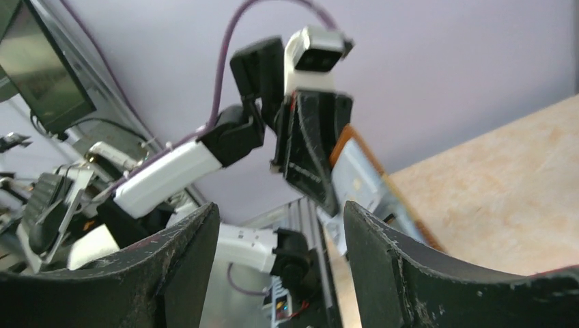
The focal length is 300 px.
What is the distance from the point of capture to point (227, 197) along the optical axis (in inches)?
34.13

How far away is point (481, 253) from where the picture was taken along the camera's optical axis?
0.50 meters

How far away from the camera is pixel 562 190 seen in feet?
1.70

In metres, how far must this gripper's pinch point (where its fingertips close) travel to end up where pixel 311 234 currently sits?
0.61

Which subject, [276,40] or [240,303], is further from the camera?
[240,303]

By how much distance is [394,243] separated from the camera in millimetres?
90

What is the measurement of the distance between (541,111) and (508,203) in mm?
307

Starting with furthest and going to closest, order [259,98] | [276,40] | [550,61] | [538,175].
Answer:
[550,61]
[538,175]
[259,98]
[276,40]

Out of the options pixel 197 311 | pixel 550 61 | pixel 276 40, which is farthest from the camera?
pixel 550 61

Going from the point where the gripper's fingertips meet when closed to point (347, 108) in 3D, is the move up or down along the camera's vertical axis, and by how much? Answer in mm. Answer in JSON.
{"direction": "up", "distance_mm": 79}

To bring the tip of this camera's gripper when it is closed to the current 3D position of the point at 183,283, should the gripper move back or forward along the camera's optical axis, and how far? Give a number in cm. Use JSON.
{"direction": "back", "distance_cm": 5.4}

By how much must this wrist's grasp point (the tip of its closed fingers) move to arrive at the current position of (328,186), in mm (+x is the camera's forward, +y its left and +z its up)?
(122, -40, 1)

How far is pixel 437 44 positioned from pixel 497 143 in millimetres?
269

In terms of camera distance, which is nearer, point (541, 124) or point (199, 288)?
point (199, 288)

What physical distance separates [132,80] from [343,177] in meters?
0.63

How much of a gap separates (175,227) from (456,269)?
87 millimetres

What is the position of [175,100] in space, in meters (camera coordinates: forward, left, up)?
(0.704, 0.272, 0.158)

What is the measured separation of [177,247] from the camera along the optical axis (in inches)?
3.59

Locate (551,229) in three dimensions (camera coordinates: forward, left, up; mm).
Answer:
(479, -429, -104)

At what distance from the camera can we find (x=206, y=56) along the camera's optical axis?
2.153 feet

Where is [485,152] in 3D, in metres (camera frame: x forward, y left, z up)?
(0.675, -0.452, 0.031)

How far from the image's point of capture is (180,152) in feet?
1.35

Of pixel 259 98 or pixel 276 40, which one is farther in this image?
pixel 259 98

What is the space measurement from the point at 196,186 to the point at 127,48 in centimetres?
38.3

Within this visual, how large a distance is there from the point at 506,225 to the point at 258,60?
511 millimetres

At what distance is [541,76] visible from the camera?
0.70 m

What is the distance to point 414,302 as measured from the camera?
0.224ft
